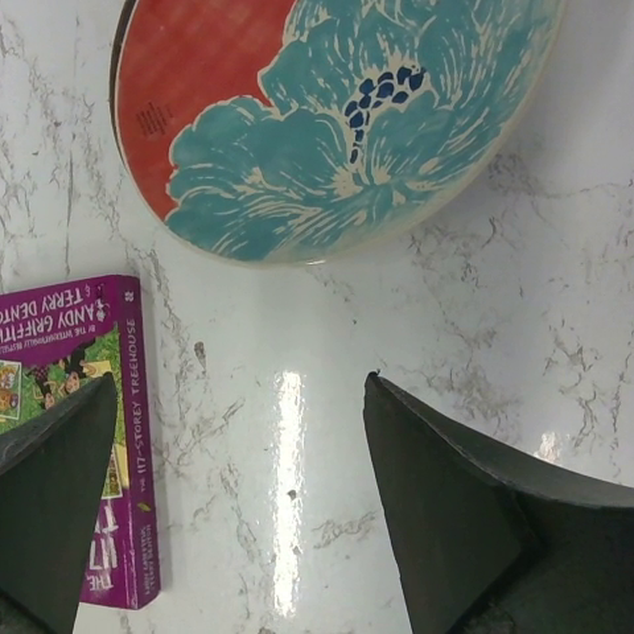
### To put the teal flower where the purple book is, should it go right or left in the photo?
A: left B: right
A

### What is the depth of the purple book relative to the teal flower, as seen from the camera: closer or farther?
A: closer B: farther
B

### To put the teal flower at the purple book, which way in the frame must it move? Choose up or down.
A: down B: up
A

